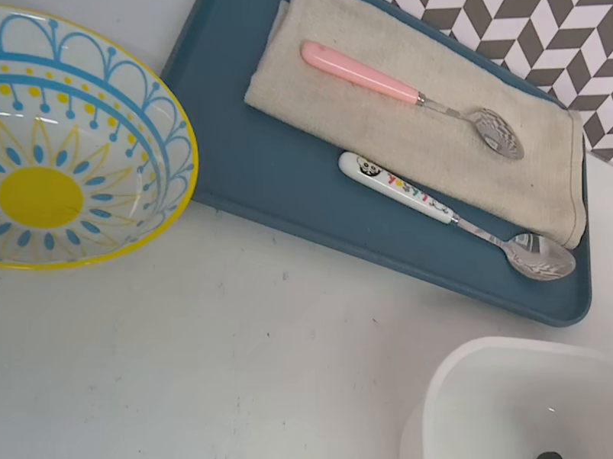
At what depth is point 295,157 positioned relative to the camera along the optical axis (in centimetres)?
36.4

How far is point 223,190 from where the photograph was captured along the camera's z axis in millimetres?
338

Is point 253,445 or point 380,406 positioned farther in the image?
point 380,406

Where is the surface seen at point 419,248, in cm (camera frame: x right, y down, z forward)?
(8.3, 1.3, 35.9)

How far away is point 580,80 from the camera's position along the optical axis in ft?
1.43

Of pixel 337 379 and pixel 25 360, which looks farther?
pixel 337 379

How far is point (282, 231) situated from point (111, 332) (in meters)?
0.11

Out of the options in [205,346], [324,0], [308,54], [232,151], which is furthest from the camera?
[324,0]

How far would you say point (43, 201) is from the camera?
0.31m

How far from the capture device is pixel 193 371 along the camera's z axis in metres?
0.29

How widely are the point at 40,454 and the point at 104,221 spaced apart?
10.9 centimetres

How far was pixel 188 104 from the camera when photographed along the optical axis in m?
0.36

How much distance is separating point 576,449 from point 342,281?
0.20 meters

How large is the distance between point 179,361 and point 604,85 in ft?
1.35

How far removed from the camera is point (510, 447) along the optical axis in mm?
300

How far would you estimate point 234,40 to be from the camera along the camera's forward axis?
0.40 meters

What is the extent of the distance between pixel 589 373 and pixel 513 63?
0.27 metres

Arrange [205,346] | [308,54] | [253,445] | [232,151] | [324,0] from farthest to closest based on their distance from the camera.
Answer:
[324,0], [308,54], [232,151], [205,346], [253,445]

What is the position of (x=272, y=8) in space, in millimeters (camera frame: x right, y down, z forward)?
(-17, -147, 415)

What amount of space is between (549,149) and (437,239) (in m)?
0.14

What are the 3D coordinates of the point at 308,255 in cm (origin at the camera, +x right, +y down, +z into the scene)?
(0.5, 1.7, 34.0)

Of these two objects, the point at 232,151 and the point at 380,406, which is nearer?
the point at 380,406

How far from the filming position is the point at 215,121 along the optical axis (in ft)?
1.18
